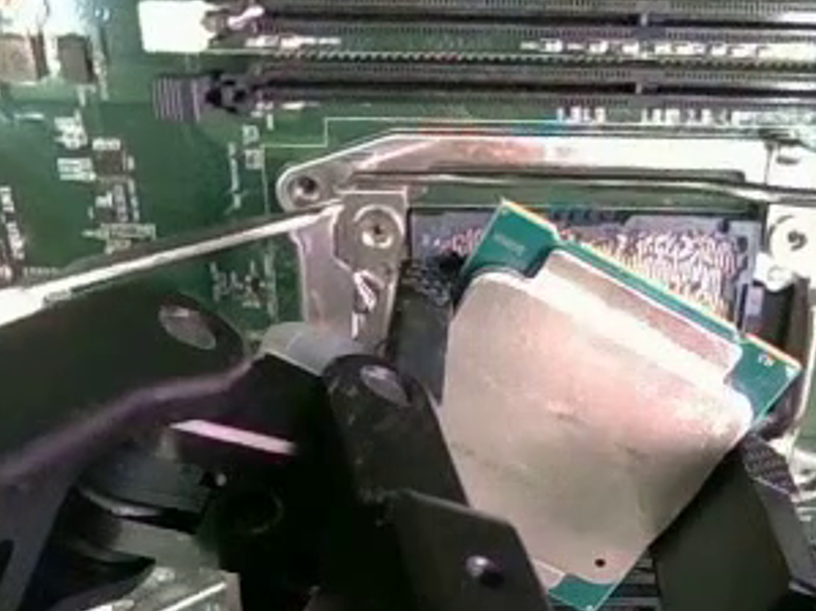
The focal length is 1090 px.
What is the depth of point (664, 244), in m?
0.183
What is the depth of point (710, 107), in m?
0.173
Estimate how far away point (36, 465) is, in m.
0.084
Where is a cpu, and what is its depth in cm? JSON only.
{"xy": [609, 396], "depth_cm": 14.6}
